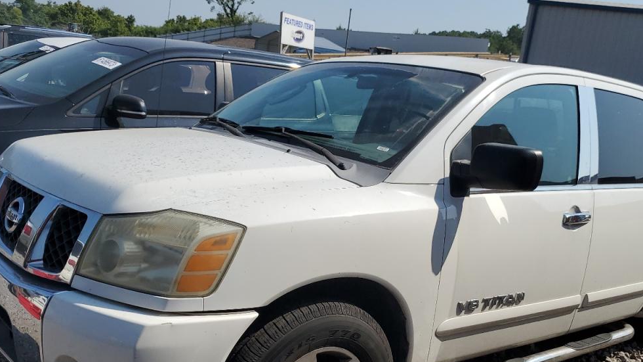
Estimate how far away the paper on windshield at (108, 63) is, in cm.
566.8
